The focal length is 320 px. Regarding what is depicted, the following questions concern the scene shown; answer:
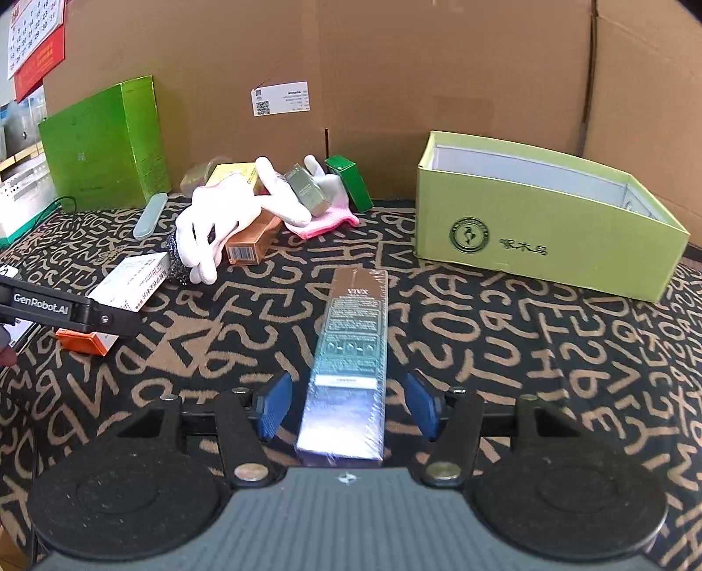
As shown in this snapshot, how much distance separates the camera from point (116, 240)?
356 millimetres

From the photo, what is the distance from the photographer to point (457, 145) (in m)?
0.35

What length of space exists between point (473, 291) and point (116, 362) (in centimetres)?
29.0

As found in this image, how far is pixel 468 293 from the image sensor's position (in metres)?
0.26

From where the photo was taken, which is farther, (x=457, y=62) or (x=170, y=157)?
(x=170, y=157)

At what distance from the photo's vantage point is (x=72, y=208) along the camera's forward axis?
46.2cm

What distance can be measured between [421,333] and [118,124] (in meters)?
0.49

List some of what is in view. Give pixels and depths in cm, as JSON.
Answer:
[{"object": "long dark VIVX box", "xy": [352, 364], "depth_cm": 13.1}, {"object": "brown box", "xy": [250, 240], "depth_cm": 28.4}, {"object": "open light-green box", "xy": [543, 232], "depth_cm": 23.6}, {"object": "green box", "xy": [349, 180], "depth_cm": 35.6}]

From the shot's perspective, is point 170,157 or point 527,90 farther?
point 170,157

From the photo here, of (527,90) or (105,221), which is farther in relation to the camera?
(105,221)

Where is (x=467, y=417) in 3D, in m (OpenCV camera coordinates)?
(0.032, 0.031, 0.077)

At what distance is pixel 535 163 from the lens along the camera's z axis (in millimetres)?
329

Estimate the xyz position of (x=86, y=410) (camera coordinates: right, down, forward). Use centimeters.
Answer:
(-17.8, 7.7, 16.1)

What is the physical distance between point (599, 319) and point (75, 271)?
1.854 ft

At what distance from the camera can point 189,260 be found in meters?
0.25

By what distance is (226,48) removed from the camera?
323 mm

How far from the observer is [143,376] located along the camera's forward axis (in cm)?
19.0

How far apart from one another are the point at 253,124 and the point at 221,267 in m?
0.23
